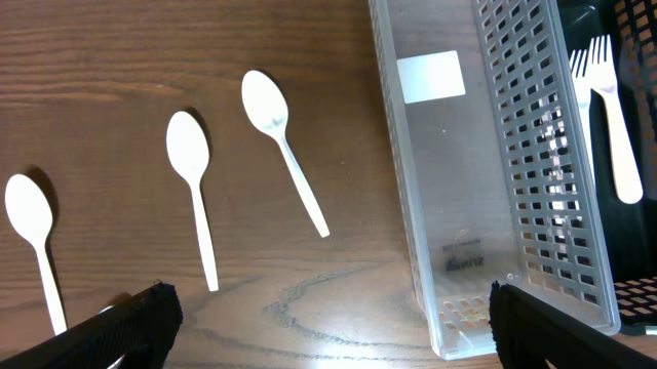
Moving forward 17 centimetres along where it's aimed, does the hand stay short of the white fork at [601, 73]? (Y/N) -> Y
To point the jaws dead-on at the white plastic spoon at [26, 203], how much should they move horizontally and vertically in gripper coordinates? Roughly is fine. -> 28 centimetres left, 8 centimetres down
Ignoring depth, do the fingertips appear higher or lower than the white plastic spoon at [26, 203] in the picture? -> lower
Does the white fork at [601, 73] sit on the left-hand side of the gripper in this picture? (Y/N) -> N
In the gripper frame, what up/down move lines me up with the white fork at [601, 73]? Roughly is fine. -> 3 centimetres up
